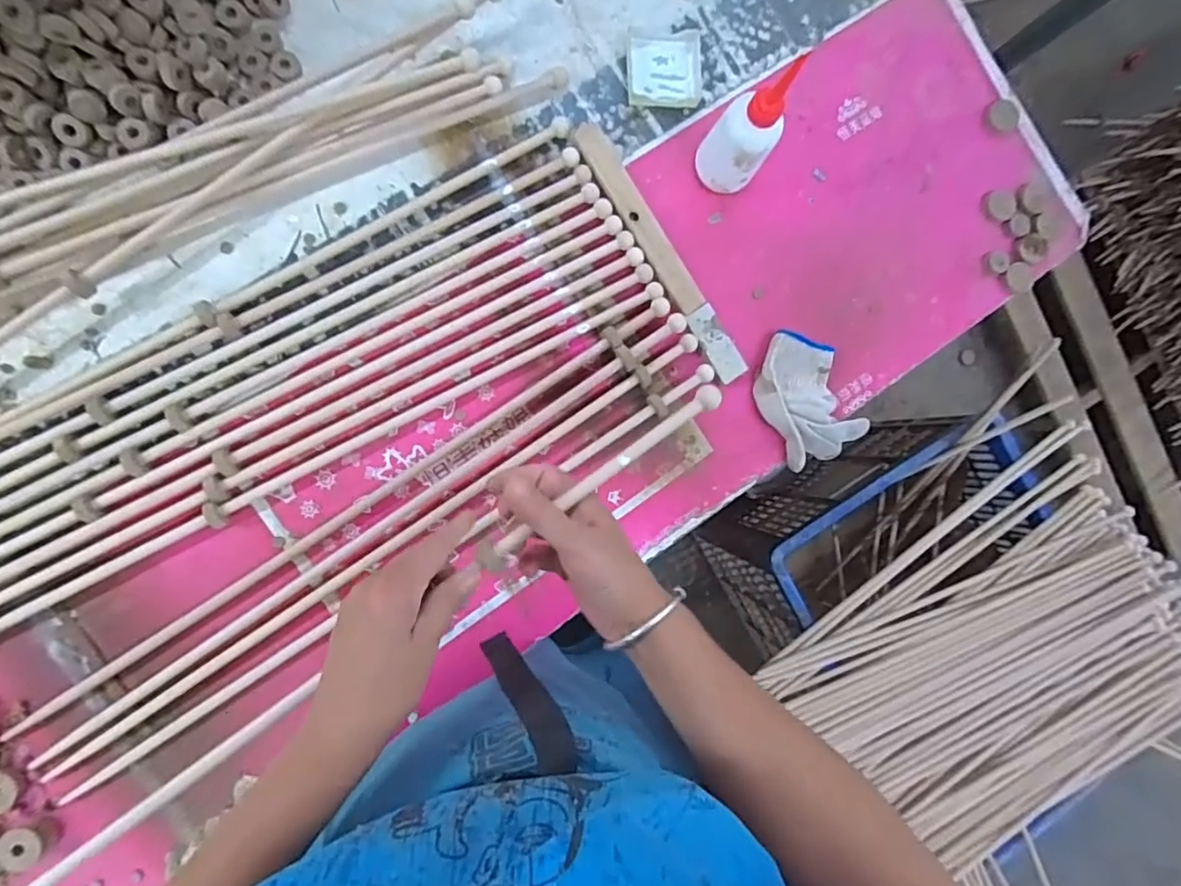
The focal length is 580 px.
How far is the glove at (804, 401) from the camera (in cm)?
60.6
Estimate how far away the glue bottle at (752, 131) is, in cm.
53.8
